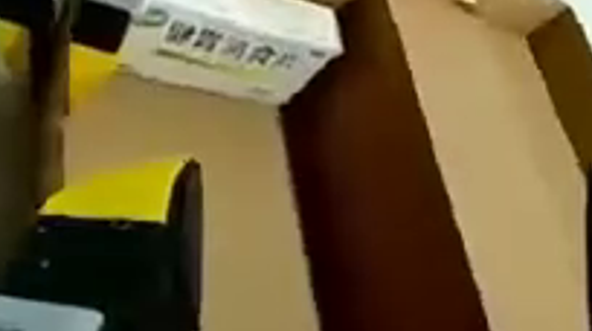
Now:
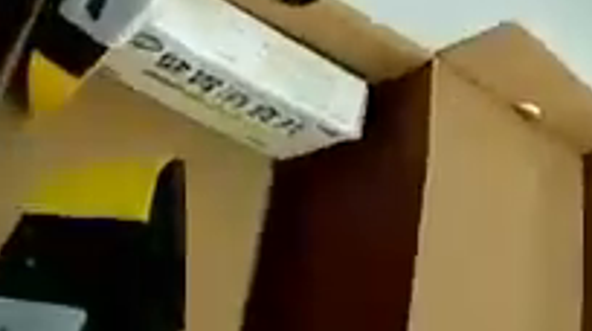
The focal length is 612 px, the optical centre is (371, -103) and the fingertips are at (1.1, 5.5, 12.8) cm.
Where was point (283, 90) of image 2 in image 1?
[273, 27]
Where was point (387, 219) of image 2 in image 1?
[391, 111]
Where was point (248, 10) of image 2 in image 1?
out of view
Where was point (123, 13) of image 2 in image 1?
out of view
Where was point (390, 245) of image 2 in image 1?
[403, 130]
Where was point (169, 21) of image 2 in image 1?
out of view
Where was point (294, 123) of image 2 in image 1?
[288, 56]
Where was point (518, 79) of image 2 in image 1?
out of view
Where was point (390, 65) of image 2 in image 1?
out of view
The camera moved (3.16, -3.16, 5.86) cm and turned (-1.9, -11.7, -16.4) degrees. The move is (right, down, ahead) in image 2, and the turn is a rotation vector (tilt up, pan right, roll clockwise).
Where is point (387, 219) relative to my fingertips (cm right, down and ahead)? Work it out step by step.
In image 1: (391, 111)
Lens distortion: too large to triangulate
Depth by eye ≈ 21.9 cm
Right of the camera ≈ 0.6 cm
Down from the camera ≈ 12.8 cm
Offset = (right, down, depth) - fingertips = (0.6, 12.8, 21.9) - (1.1, 5.5, 12.8) = (-0.5, 7.3, 9.1) cm
Between the fingers? no
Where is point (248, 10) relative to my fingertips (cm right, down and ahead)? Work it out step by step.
In image 1: out of view, so can't triangulate
Depth by eye ≈ 24.0 cm
Right of the camera ≈ -5.0 cm
Down from the camera ≈ 4.6 cm
Offset = (right, down, depth) - fingertips = (-5.0, 4.6, 24.0) - (1.1, 5.5, 12.8) = (-6.1, -0.9, 11.2) cm
Between the fingers? no
